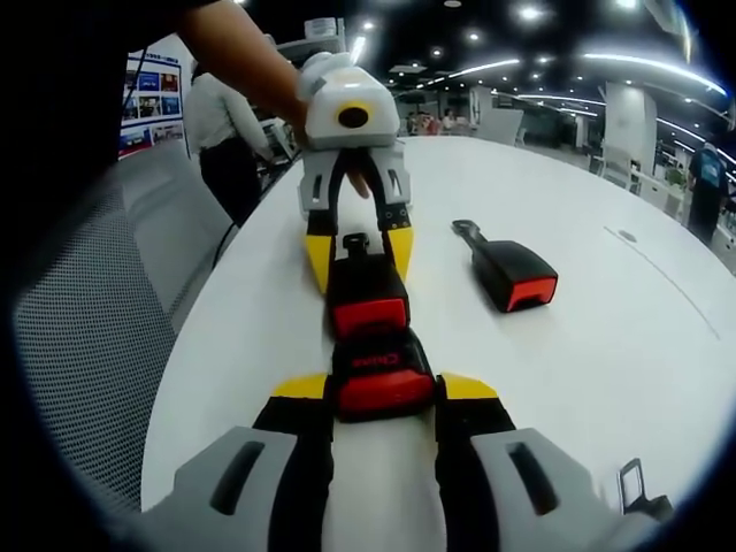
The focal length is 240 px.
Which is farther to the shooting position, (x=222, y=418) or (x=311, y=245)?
(x=311, y=245)

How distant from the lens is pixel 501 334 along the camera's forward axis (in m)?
0.150

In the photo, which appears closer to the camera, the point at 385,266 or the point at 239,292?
the point at 385,266

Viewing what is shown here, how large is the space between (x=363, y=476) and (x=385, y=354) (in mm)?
64

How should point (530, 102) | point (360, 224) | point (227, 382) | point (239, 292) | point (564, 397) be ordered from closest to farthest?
point (564, 397)
point (227, 382)
point (239, 292)
point (360, 224)
point (530, 102)

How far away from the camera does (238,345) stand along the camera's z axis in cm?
15.8

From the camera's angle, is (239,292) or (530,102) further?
(530,102)

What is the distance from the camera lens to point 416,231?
28.8 cm

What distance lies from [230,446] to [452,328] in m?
0.148

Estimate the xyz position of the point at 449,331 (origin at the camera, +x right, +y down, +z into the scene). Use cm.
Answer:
(5.0, 3.9, 15.9)

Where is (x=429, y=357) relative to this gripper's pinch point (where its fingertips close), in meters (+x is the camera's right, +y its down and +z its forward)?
(0.030, -0.010, 0.018)

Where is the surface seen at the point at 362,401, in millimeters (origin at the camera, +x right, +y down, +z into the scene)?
(-6, 59, 101)

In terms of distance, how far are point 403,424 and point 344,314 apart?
72mm

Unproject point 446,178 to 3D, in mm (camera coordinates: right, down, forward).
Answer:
(155, -208, 490)

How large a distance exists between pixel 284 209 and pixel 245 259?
168mm

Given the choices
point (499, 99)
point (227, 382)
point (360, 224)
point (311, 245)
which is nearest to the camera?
point (227, 382)

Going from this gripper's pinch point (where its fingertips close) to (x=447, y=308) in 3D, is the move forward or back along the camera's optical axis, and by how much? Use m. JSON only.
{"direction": "forward", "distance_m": 0.052}

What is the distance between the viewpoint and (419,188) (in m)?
0.443

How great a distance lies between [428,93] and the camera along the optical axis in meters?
4.716

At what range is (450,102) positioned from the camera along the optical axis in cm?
469.1

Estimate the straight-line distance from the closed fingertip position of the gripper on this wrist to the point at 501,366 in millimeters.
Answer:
75

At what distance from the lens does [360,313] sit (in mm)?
143

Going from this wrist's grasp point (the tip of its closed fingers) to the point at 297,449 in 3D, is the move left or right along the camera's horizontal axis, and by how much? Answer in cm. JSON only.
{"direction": "left", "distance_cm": 2.7}

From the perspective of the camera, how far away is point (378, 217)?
0.661ft

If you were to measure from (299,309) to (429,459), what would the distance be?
14.5 cm

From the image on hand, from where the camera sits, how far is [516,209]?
33.6cm

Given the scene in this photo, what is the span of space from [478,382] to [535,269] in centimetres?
11.0
